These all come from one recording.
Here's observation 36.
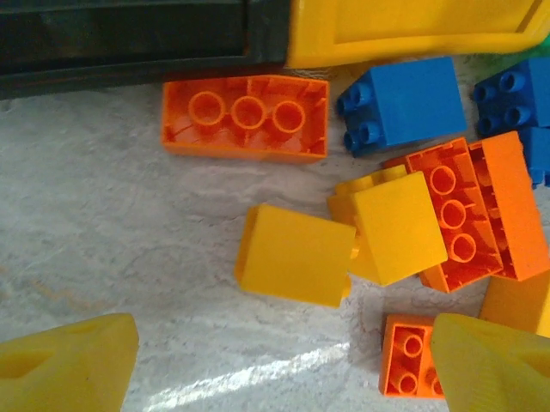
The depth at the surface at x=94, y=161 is 13.8 cm.
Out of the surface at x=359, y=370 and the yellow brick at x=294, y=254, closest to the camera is the yellow brick at x=294, y=254.
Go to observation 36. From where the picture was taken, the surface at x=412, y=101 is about 13.5 cm away.
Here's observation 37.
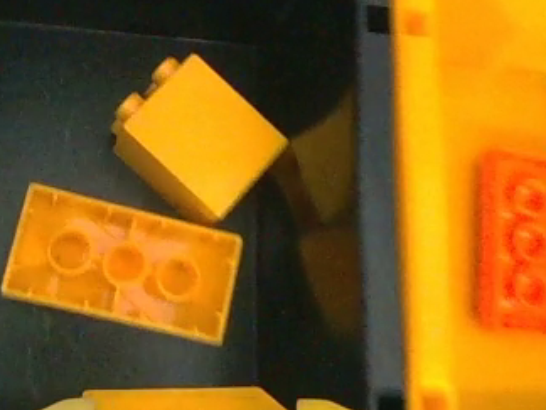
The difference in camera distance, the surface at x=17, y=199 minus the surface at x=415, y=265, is 4.6 cm.
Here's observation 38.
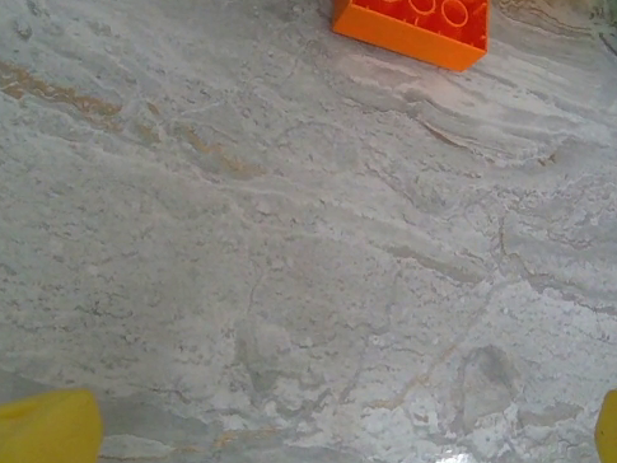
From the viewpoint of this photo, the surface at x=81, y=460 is 9.2 cm away.
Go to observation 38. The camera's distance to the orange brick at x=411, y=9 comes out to 19.7 cm.
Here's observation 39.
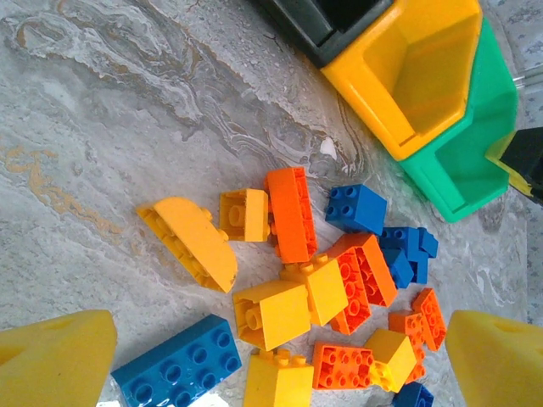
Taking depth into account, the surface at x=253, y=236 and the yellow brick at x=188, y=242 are 4.3 cm apart.
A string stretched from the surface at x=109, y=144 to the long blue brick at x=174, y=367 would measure 12.5 cm.
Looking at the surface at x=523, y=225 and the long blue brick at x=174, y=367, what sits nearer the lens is the long blue brick at x=174, y=367.
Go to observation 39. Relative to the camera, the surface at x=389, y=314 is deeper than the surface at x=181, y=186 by 12.9 cm.
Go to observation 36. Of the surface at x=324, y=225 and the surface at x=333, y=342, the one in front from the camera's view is the surface at x=324, y=225.
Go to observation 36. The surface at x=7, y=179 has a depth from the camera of 13.1 cm.
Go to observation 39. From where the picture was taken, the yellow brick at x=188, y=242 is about 17.2 cm away.
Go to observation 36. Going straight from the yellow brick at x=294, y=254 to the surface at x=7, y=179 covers 11.6 cm.
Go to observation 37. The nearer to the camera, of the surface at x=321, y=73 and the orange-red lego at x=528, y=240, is the surface at x=321, y=73.
